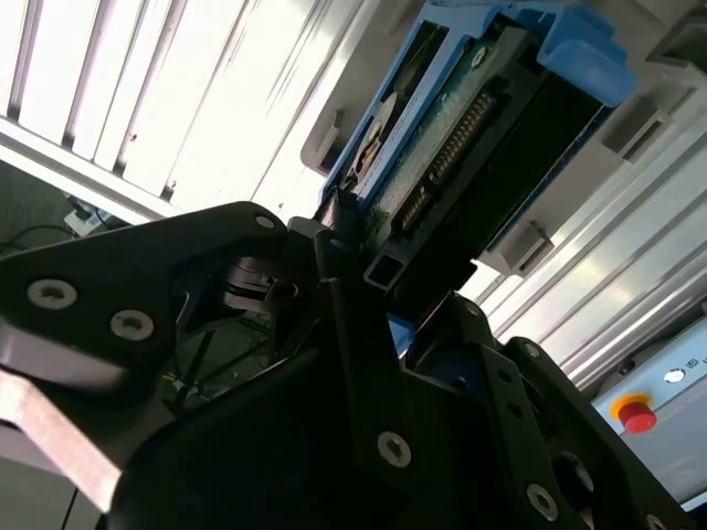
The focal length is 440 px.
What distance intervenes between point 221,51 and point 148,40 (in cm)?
5.0

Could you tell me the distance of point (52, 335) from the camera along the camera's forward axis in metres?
0.06

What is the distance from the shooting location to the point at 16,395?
0.208 ft

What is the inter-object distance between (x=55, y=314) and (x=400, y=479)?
0.180 feet

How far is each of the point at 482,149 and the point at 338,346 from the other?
0.06 metres

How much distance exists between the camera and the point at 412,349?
0.410ft

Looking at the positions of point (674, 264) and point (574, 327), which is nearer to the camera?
point (674, 264)

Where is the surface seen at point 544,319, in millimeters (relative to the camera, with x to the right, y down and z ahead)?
(182, 53, 412)

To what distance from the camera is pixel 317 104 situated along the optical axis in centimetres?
31.5

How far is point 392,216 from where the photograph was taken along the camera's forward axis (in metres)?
0.12

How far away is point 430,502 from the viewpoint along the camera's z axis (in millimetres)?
66

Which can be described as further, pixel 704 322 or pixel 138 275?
pixel 704 322

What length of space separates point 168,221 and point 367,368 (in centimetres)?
5.2

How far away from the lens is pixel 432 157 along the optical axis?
108mm

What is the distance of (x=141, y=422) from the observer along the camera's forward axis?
0.06 m

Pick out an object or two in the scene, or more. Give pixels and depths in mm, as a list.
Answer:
- disk (464, 145): 102 mm

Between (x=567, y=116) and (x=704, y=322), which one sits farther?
(x=704, y=322)

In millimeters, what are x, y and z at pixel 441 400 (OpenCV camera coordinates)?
(18, 27, 87)
